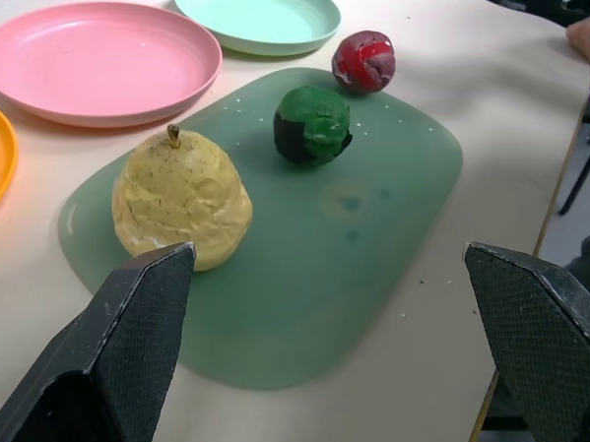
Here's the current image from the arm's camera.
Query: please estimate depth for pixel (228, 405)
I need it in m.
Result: Approximately 0.19 m.
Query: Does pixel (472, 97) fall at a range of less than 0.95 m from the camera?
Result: yep
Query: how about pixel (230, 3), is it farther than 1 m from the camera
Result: nope
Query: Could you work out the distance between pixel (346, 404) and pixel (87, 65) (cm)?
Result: That's roughly 36 cm.
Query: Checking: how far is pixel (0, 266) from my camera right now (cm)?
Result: Depth: 22 cm.
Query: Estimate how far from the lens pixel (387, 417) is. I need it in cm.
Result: The camera is 19 cm from pixel (387, 417).
